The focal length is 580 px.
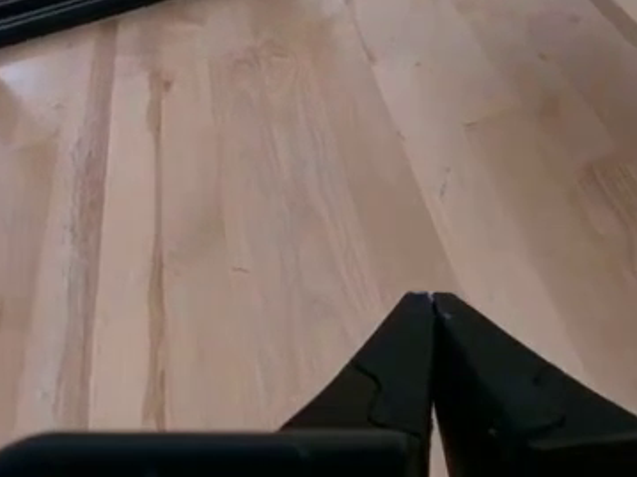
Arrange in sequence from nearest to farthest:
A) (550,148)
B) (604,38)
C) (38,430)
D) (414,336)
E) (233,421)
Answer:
(414,336) → (233,421) → (38,430) → (550,148) → (604,38)

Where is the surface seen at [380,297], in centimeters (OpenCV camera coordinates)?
(3.9, 3.6, 35.6)

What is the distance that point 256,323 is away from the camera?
367 mm

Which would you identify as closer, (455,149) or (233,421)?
(233,421)

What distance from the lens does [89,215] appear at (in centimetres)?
46.1

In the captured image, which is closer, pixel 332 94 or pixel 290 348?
pixel 290 348

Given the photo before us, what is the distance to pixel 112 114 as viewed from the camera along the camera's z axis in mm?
533

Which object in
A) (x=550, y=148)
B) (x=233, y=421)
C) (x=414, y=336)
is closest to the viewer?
(x=414, y=336)

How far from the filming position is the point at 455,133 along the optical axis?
16.55 inches

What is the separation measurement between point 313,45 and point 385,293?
0.277 meters

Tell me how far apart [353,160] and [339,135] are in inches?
1.25

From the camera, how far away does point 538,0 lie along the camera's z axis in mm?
491

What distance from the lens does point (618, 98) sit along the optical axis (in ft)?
1.322

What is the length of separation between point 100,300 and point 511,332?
27.4 centimetres

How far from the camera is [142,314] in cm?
39.2

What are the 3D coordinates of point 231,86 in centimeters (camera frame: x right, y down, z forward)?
(-7.7, -13.7, 51.8)

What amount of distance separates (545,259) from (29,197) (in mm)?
407

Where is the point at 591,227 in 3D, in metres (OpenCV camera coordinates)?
(0.173, -0.007, 0.347)

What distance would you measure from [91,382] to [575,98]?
0.390 meters

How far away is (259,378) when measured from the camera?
34.4cm

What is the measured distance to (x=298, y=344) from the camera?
1.152 ft

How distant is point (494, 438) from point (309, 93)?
0.447 m

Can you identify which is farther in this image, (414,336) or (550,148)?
(550,148)
